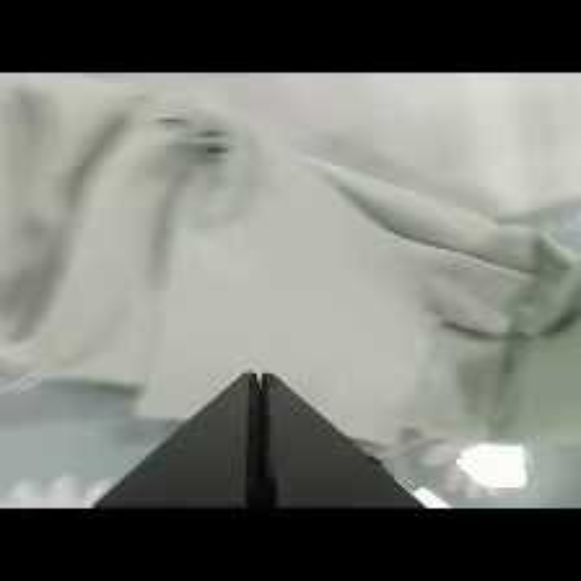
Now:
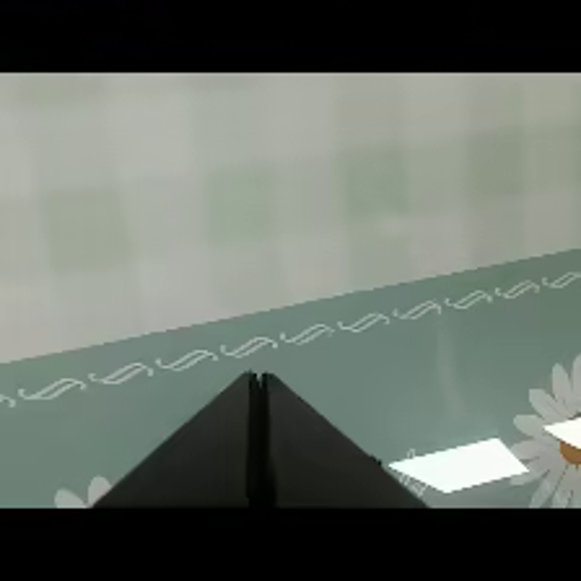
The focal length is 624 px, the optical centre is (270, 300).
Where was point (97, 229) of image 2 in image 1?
out of view
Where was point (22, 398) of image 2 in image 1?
out of view
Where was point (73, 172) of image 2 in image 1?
out of view
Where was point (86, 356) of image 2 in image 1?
out of view
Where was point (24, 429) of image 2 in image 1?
out of view
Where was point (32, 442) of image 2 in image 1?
out of view
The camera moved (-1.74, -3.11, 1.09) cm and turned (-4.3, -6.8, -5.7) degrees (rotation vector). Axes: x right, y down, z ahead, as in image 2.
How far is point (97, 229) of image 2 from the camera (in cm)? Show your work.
In image 1: out of view, so can't triangulate
Estimated depth ≈ 31.0 cm
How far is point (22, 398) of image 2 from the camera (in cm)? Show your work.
In image 1: out of view, so can't triangulate
Estimated depth ≈ 31.5 cm
